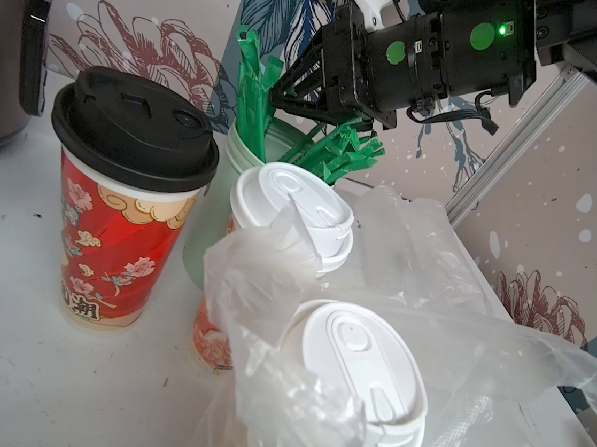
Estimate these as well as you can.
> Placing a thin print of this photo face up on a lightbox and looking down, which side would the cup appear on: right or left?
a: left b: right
a
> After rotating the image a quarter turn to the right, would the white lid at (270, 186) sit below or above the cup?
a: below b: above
a
